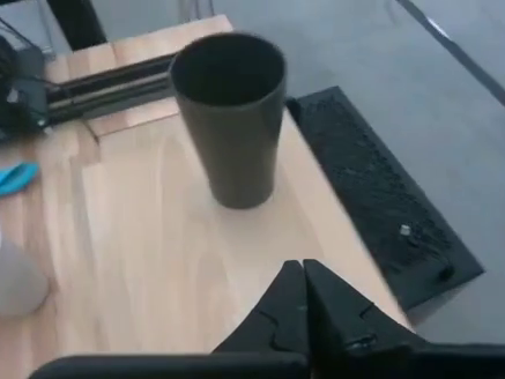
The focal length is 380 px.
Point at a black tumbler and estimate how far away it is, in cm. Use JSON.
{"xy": [229, 68], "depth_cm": 27.6}
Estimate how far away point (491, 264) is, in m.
1.354
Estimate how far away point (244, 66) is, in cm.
27.4
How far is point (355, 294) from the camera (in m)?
0.082
